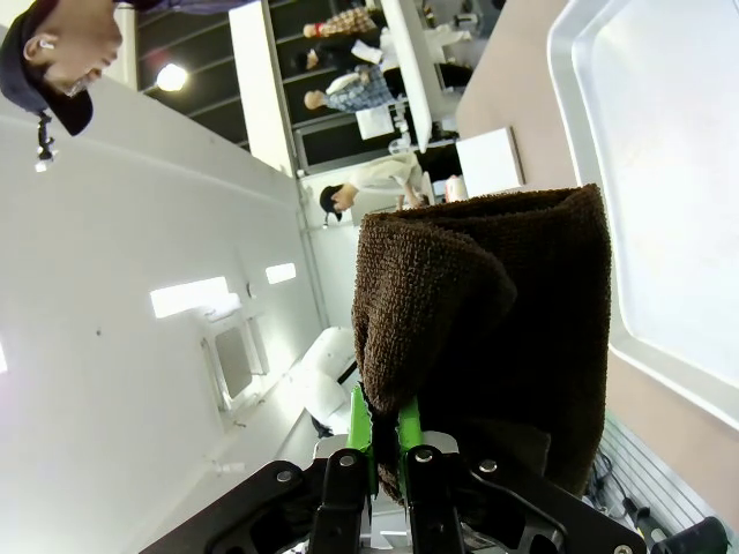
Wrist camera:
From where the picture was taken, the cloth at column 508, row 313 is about 0.4 feet away.
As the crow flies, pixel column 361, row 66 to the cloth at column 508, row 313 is 14.4 feet.
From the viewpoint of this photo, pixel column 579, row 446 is 0.4 feet away.
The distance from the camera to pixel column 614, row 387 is 1.6 feet.
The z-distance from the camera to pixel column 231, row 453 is 9.1 feet.
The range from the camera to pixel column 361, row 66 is 12.8 feet.
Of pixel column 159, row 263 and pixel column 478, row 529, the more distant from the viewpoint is pixel column 159, row 263.
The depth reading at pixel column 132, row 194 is 7.7 feet.
